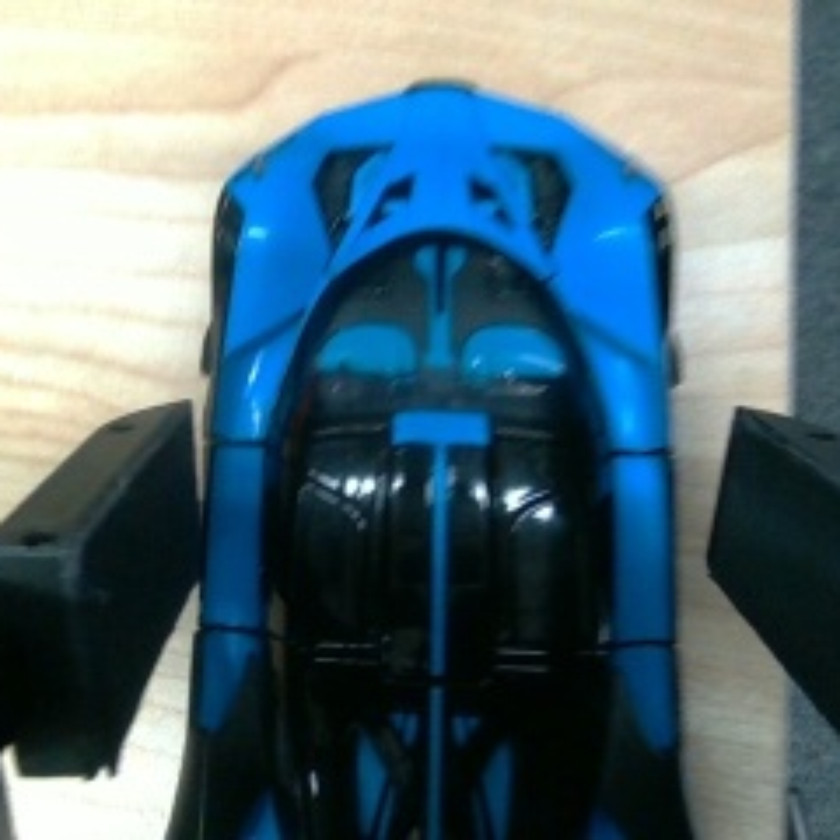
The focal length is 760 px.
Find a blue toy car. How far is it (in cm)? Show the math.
Pixel: (435, 677)
Edges: (208, 462), (670, 462)
Apparent size = 670 − 208 = 462 px
Real size ≈ 5.2 cm
Distance = focal length × real size / apparent size = 760 × 5.2 / 462 = 8.6 cm
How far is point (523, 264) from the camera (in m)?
0.09
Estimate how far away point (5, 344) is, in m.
0.14
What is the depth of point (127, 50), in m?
0.15
